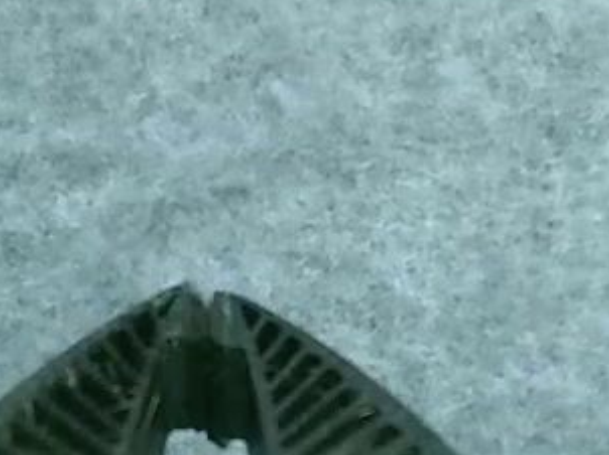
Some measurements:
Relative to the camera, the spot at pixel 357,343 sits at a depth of 5.9 inches.
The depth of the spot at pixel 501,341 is 6.0 inches.
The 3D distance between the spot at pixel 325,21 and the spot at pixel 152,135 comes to 1.5 inches.
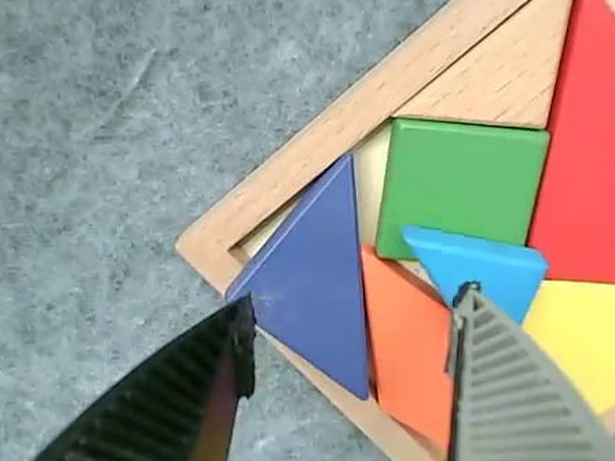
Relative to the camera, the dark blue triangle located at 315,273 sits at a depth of 6.0 inches.
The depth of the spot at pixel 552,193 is 5.8 inches.
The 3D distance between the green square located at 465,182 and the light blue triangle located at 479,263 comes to 0.8 inches.
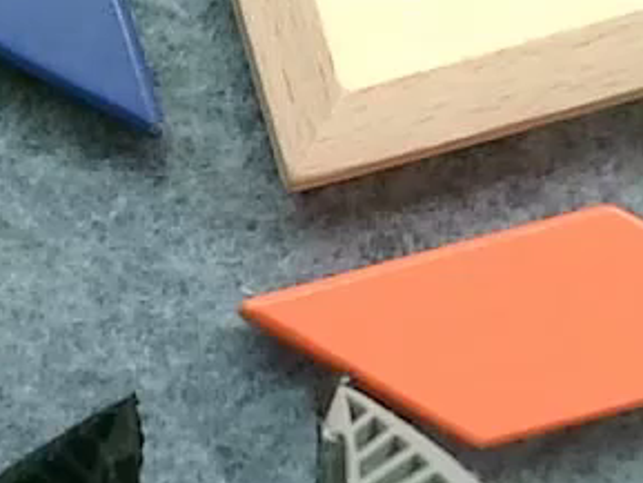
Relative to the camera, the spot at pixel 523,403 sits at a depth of 5.0 inches.
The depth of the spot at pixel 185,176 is 5.3 inches.
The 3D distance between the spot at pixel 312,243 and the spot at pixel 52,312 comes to 1.4 inches.
